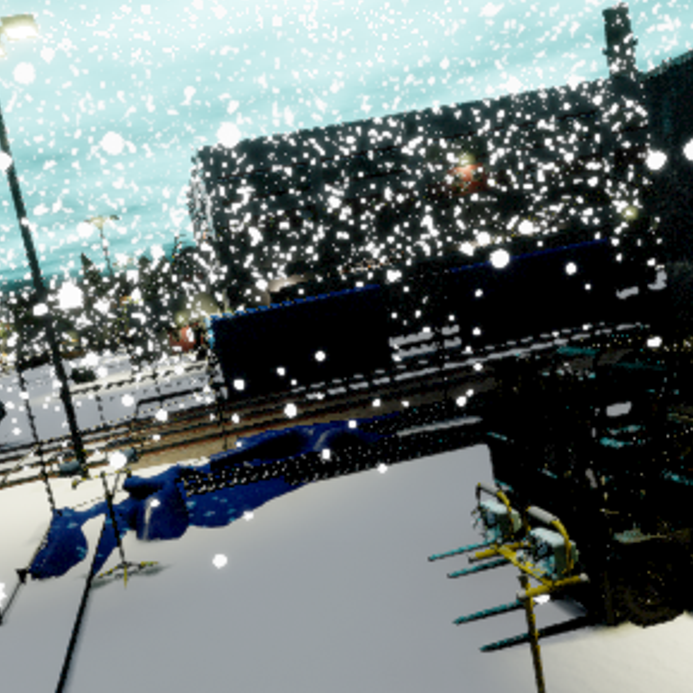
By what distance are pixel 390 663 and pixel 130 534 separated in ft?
22.6

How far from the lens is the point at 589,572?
6.65m

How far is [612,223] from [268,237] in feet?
102

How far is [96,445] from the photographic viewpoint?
2159 cm

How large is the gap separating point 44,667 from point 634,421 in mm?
7062

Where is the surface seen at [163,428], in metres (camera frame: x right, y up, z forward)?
(-5.52, -2.54, 22.39)

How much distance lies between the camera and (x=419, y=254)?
62156 mm

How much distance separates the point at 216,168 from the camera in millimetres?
58156

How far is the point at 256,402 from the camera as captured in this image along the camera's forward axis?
23.3 m

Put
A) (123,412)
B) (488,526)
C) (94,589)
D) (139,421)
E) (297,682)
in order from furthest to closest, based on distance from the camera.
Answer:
(123,412) > (139,421) > (94,589) > (297,682) > (488,526)

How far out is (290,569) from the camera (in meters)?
9.34

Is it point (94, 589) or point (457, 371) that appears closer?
point (94, 589)

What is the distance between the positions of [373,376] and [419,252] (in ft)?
128

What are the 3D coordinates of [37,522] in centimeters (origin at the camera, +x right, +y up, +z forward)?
(-577, -329, 1355)

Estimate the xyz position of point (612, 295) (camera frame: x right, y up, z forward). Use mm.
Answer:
(6307, 1117, 19116)

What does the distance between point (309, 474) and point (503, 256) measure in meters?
7.87

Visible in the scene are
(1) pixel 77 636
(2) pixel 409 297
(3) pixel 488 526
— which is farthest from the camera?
(2) pixel 409 297

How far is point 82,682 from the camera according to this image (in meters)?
7.15

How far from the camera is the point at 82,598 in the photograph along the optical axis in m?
9.16

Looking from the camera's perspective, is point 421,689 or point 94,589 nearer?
point 421,689

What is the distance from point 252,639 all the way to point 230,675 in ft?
2.32

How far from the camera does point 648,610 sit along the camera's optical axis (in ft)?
21.6

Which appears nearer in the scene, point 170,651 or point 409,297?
point 170,651
